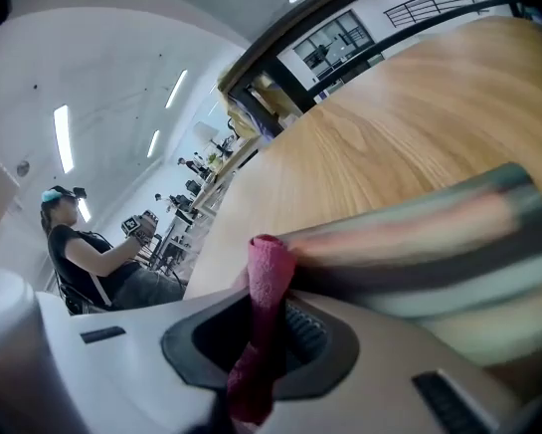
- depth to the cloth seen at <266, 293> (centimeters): 8.7
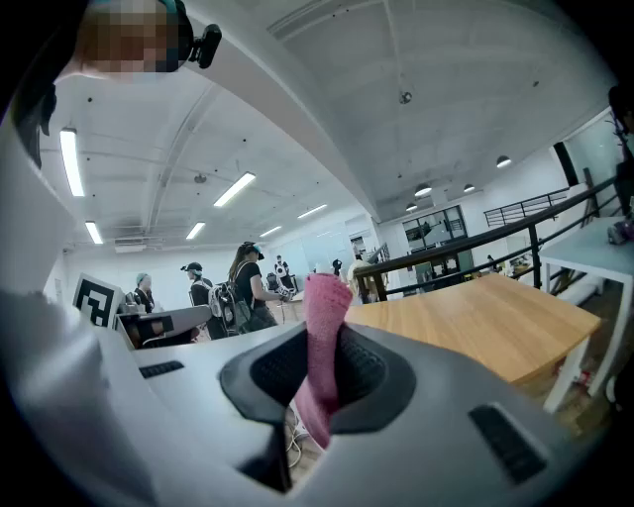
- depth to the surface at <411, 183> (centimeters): 495.8
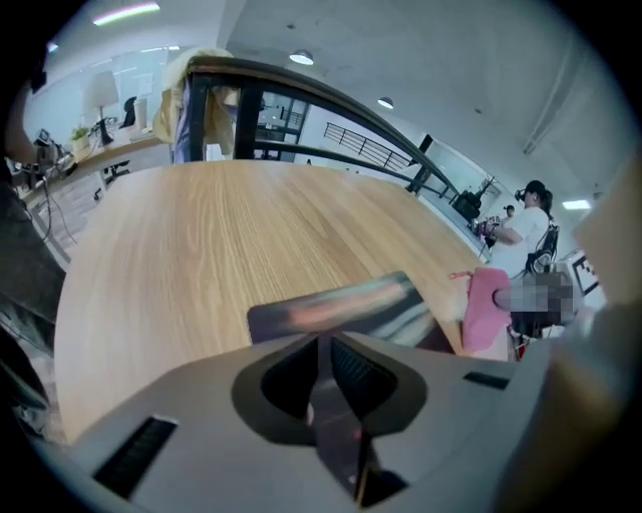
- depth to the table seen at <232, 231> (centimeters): 17.2
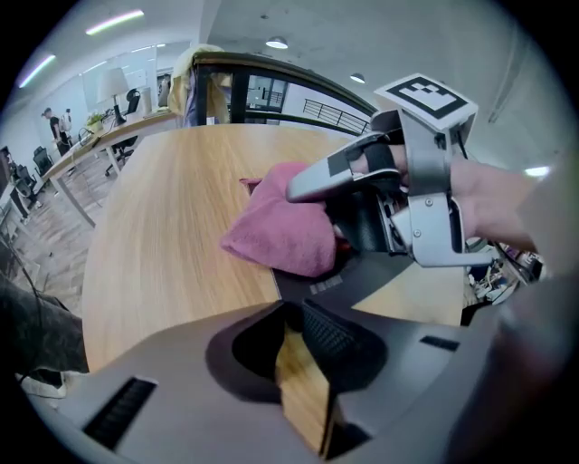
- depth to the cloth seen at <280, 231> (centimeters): 11.2
